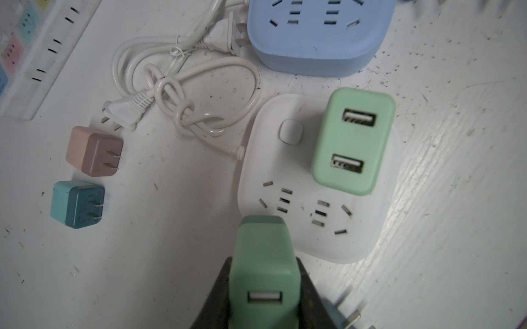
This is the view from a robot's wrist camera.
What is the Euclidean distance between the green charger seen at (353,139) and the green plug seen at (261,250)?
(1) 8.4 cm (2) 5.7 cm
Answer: (2)
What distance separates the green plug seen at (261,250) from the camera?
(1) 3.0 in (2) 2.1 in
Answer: (1)
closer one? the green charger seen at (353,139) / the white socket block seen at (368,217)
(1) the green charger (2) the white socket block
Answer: (1)
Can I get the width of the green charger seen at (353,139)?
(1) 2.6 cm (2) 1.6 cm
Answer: (1)
